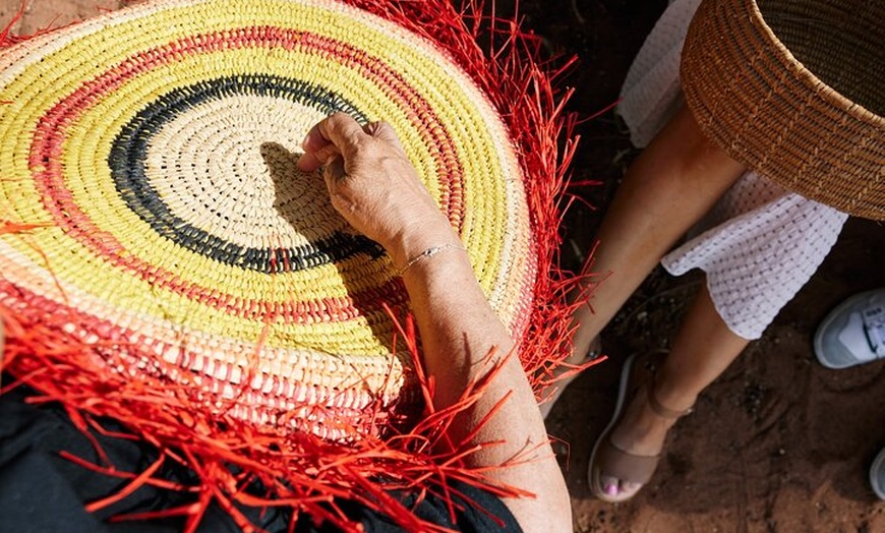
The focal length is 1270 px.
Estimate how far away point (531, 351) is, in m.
1.23
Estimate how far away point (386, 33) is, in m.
1.26
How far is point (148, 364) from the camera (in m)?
0.99
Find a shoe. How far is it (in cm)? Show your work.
Position in the image: (609, 450)
Opposite edges: (607, 500), (654, 352)
Size in the image = √((654 − 607)² + (500 − 352)²) = 155 px
Real size ≈ 21.0 cm
Distance from the camera = focal length × real size ÷ size in the image = 1270 × 21.0 ÷ 155 = 172.1 cm
